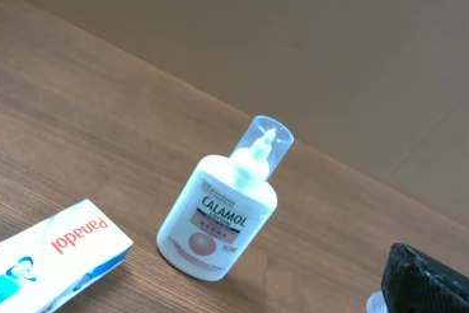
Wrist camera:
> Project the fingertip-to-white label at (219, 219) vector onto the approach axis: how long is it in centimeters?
15.9 centimeters
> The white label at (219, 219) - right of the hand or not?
Yes
